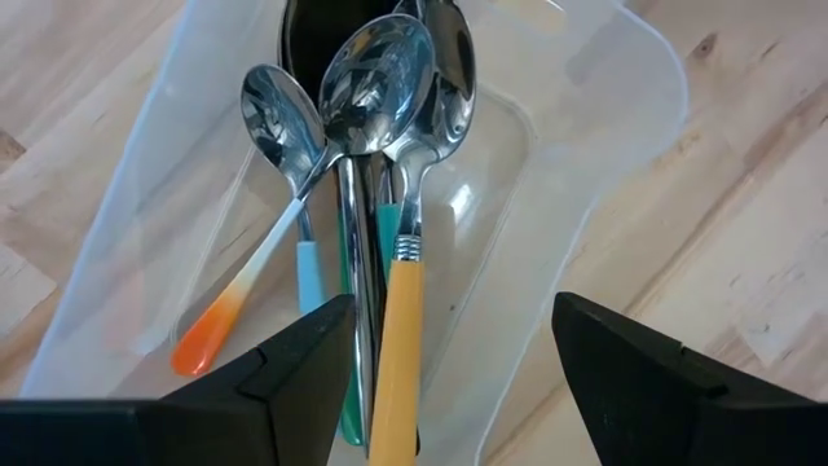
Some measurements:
To center the spoon located at column 432, row 137 on the tool axis, the gripper moves zero centimetres left and four centimetres up.
The range from the camera to the spoon located at column 432, row 137 is fifteen centimetres.
